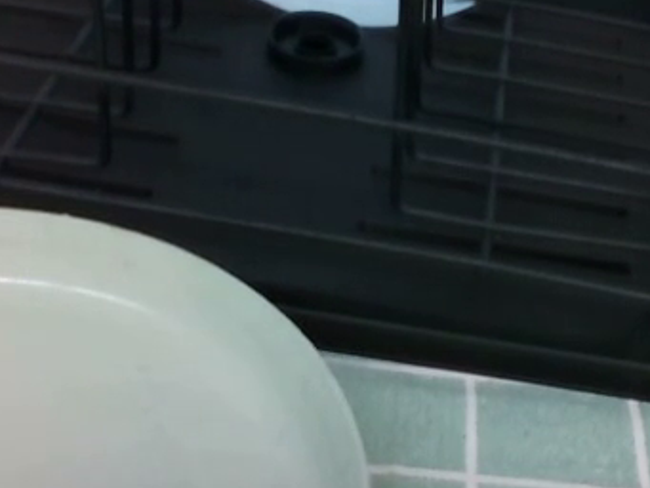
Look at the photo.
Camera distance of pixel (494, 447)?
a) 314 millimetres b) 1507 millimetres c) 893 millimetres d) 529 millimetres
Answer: a
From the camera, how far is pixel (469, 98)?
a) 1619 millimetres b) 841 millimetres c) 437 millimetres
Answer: c
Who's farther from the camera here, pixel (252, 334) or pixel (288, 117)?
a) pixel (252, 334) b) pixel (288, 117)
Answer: b
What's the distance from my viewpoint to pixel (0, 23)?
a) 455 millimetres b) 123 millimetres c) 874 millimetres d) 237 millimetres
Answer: a
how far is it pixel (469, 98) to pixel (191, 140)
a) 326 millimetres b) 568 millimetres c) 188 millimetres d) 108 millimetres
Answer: d
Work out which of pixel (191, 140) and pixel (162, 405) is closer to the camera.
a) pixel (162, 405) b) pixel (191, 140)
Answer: a
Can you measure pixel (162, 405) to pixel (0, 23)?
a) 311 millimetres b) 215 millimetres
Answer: b
